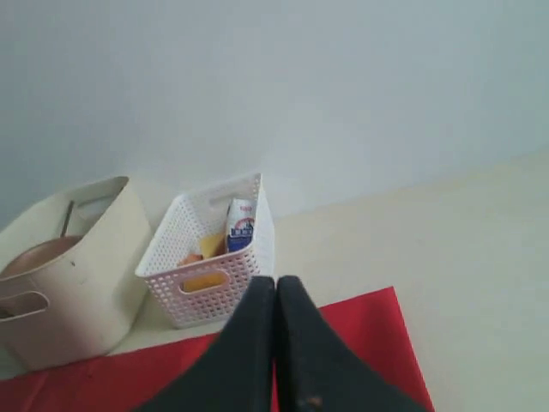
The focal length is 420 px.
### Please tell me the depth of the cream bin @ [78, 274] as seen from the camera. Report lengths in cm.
Roughly 47.7 centimeters

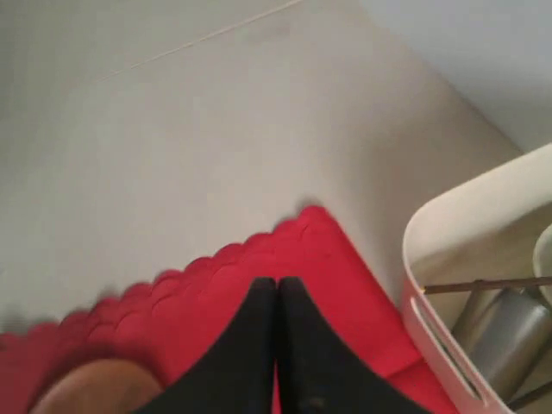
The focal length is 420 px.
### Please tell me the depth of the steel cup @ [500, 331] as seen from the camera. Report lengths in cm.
Roughly 33.4 centimeters

